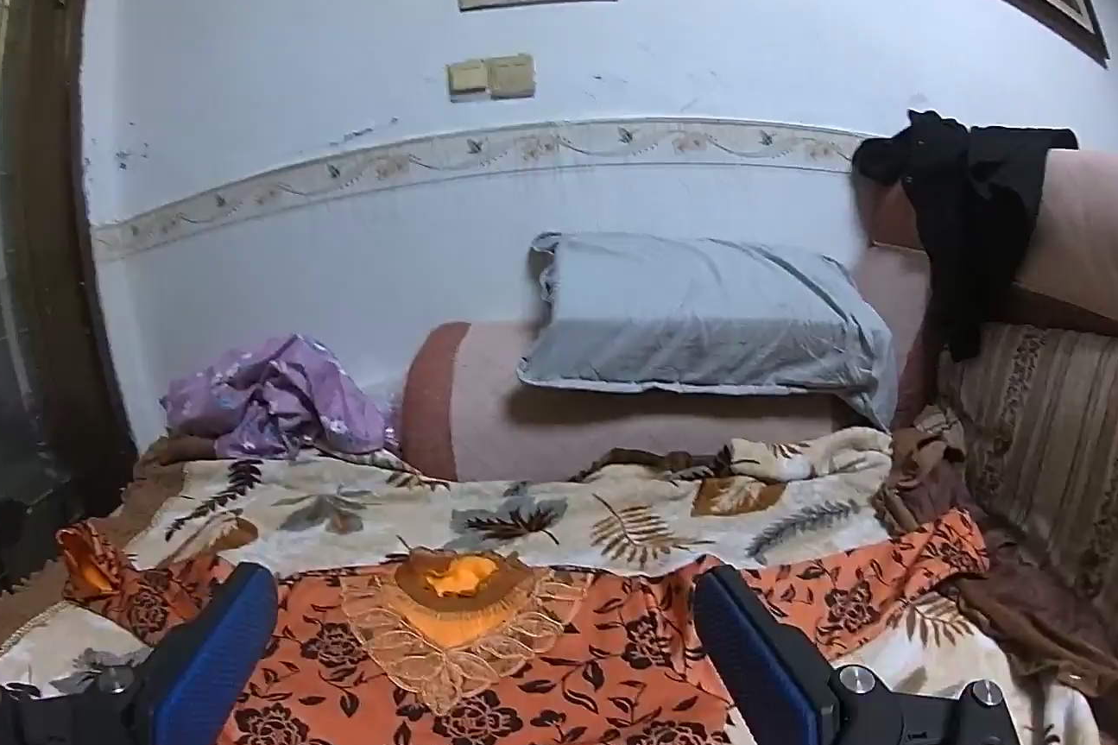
The purple garment is approximately 19.2 centimeters in width.
